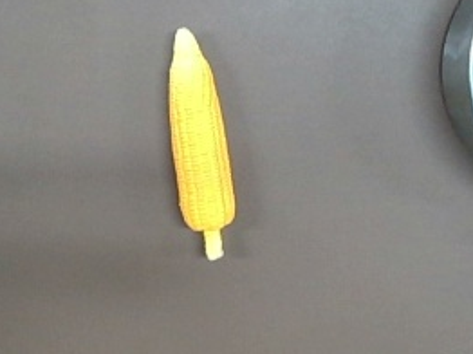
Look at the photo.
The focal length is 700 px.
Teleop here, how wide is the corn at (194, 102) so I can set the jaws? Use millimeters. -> 48 mm
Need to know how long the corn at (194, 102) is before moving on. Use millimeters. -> 209 mm
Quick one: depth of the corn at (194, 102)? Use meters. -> 0.610 m
